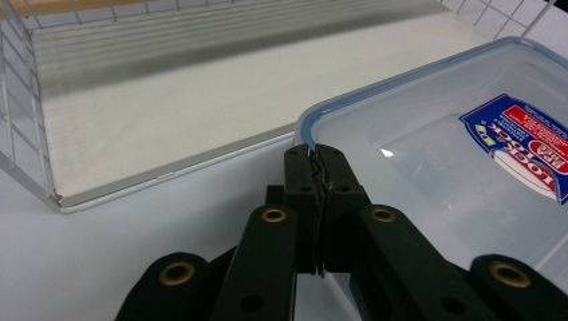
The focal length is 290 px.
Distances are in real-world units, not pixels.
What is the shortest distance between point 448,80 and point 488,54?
4.9 cm

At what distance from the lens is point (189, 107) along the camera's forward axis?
7.64 inches

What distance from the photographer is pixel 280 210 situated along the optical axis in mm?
75

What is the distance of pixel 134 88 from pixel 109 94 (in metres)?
0.016

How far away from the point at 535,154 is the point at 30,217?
0.815 feet

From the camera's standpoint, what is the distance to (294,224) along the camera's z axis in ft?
0.229

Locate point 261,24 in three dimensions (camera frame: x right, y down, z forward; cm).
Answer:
(-2.0, -12.3, 26.1)

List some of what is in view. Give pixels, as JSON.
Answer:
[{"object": "box", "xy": [456, 167]}]

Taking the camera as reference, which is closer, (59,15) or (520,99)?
(520,99)

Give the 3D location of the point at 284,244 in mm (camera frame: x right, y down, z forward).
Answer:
(0, 18, 63)

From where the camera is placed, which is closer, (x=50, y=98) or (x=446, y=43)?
(x=50, y=98)

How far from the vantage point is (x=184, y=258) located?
61 millimetres

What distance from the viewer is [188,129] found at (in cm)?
18.4

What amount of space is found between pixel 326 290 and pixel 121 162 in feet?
0.437

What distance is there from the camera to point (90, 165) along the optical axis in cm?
16.1

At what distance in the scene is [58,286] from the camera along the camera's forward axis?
13.7 cm

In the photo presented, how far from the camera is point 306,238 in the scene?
0.269ft

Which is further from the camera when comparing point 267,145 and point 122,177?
point 267,145
